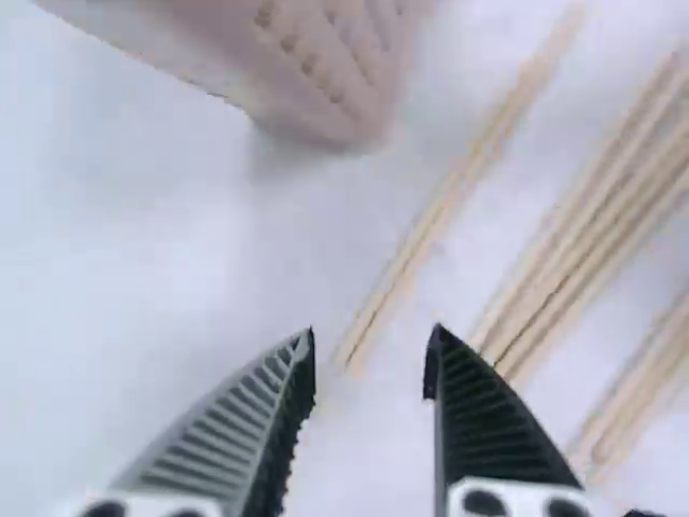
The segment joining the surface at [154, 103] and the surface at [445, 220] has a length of 0.153 m.
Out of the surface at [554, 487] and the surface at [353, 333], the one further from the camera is the surface at [353, 333].
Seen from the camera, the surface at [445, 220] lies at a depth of 0.213 m.
